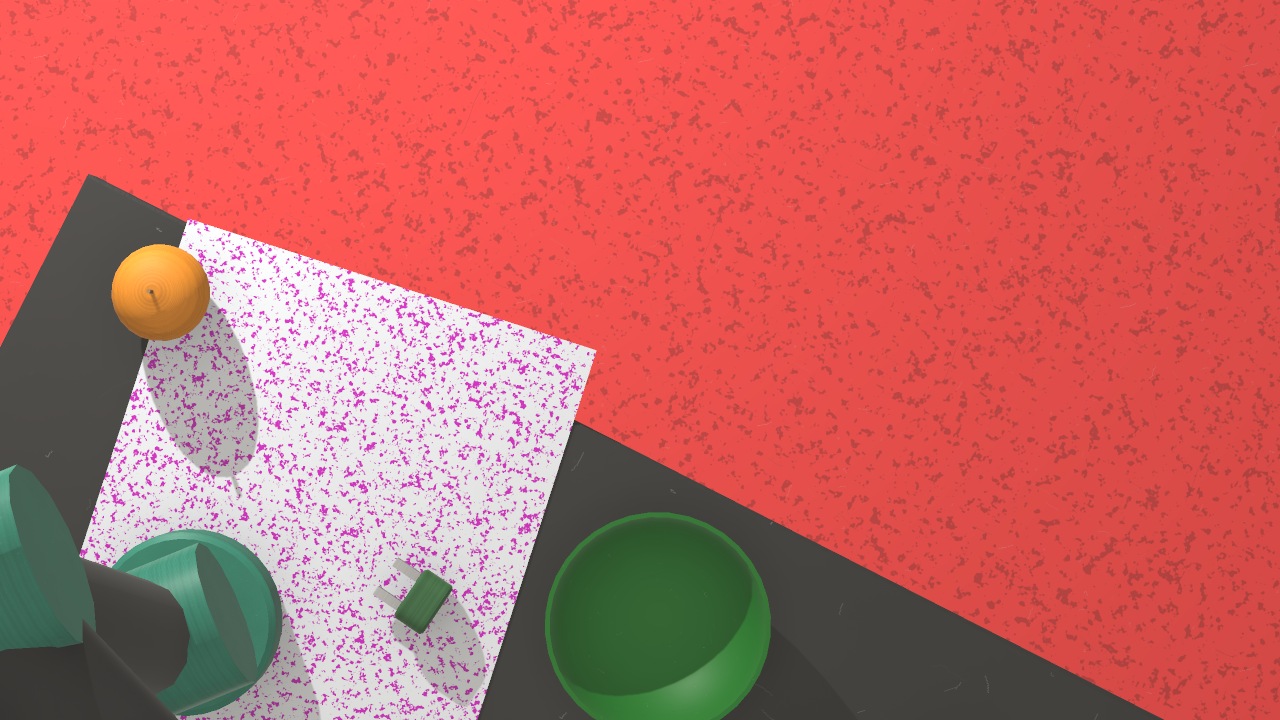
1. Give the depth of the bowl @ (657, 621) relative to the camera. Answer in metres.
1.52 meters
2. If I'm looking through this camera, how far away is the charger @ (417, 597), in metres?
1.50 meters
3. Give me the range from the camera to the spot at (178, 257). Answer in metres.
1.48 meters
